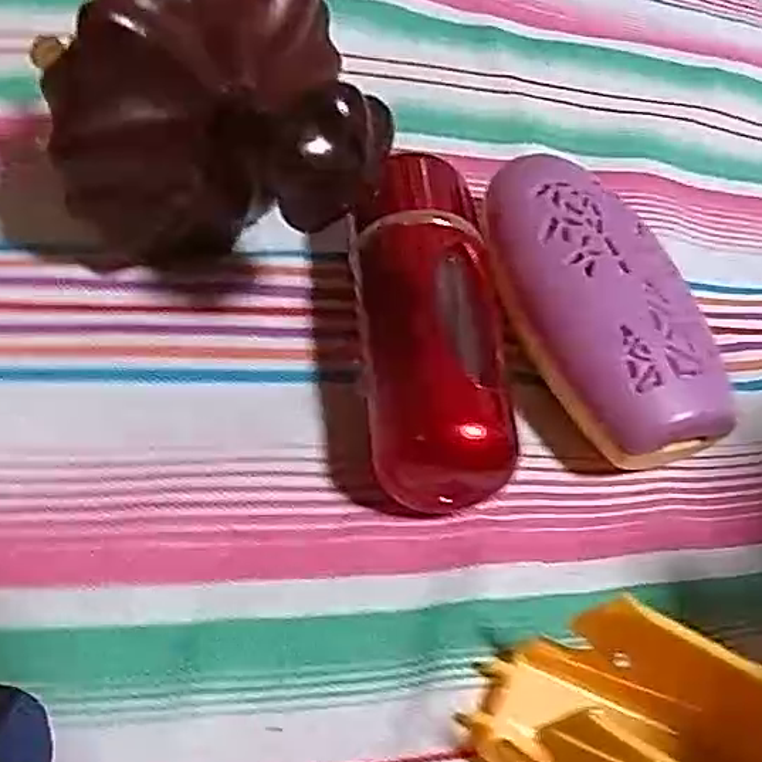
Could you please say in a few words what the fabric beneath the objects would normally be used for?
Covering a surface, such as a bed or table

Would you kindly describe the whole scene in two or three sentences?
A glossy dark brown fluted object, a shiny red capsule-shaped container and a lilac oval case with cut-out patterns lie close together on a cloth with multicoloured stripes. A yellow-orange plastic piece enters at the bottom right, and a bit of something dark blue shows at the bottom left.

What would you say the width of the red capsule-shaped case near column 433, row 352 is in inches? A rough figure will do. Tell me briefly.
About 1 inch across.

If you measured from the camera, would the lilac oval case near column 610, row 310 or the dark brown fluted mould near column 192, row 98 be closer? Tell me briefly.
The dark brown fluted mould is in front.

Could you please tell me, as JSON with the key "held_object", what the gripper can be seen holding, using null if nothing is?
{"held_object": null}

